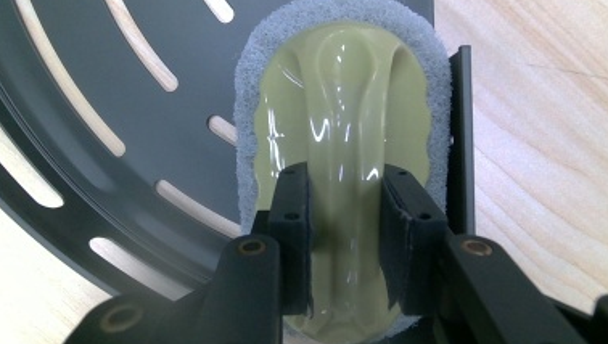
Need depth of the tray floor @ [115, 84] from the camera. (in millimetres) Number only. Answer: 167
Please tell me the depth of point [600, 142] as seen from the camera. (in millimetres) Number only. Answer: 153
Along the camera's optical axis, how much farther is point [603, 256] than point [394, 267], in millimetres? Number only. Answer: 75
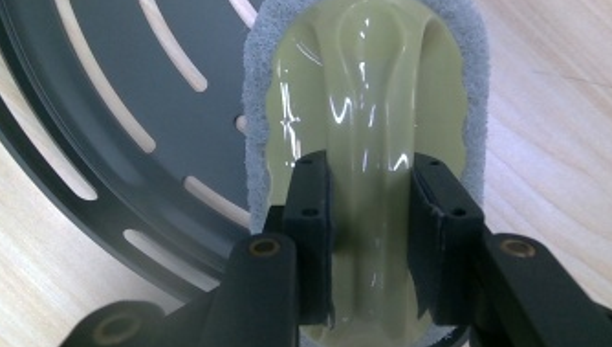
Need depth of the pale green scrubber @ [365, 125] from the camera. (in millimetres) Number only. Answer: 92
Please tell me the depth of point [8, 169] as seen from the camera. (in millimetres) Number only. Answer: 216
Along the camera's optical axis, how much farther is point [66, 101] than point [429, 151], in millimetres? Number only. Answer: 84
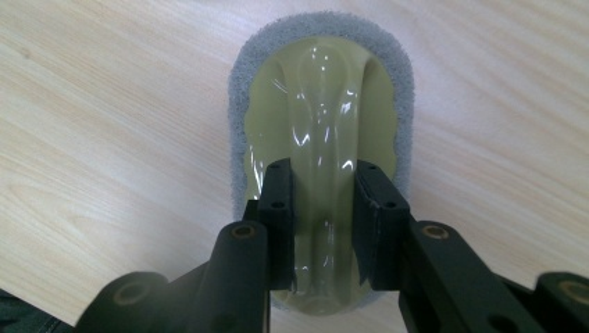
Need depth of the grip @ [324, 208] from the camera. (in millimetres) Number only. Answer: 94
Please tell me the depth of point [72, 231] as seen from the camera. (in millimetres) Number only. Answer: 189
Along the camera's optical axis, how much farther is point [95, 272] than point [281, 131], in millimetres? Number only. Answer: 78
